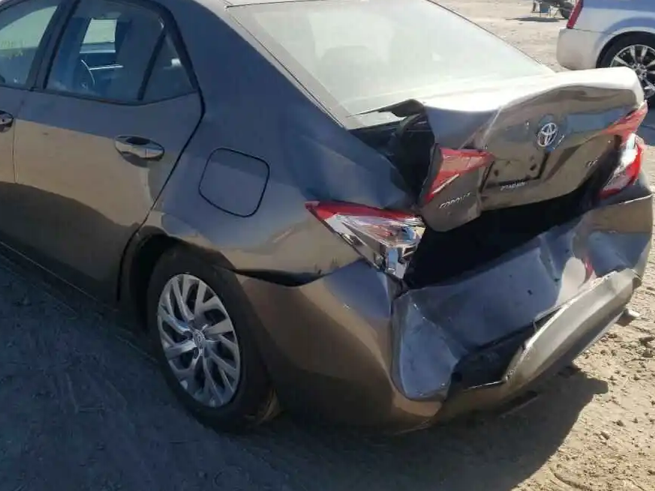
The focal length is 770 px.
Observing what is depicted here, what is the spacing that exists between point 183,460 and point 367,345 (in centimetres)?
97

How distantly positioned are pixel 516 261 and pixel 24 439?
202cm

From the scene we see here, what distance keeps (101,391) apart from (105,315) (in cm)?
63

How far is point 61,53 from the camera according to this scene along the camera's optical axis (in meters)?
3.57

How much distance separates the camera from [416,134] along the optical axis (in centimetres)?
254

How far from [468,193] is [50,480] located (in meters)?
1.82

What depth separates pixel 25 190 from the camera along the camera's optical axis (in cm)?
366

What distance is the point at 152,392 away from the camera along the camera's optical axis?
10.9 ft

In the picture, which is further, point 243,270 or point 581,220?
point 581,220

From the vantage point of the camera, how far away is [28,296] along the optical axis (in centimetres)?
414

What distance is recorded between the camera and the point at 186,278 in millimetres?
2937

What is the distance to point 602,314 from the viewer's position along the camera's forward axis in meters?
3.00

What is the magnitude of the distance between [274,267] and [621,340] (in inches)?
82.8

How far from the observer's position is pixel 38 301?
4083 mm

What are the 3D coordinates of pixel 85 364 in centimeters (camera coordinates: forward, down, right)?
(350, 55, -112)

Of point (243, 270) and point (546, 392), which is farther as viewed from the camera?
point (546, 392)

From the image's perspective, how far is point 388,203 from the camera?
241cm

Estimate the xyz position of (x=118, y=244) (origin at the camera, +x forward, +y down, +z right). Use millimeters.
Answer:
(3150, -6, -873)

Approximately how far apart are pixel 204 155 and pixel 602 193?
1640mm

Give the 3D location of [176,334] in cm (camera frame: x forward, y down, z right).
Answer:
(310, 36, -62)

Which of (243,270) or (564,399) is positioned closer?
(243,270)
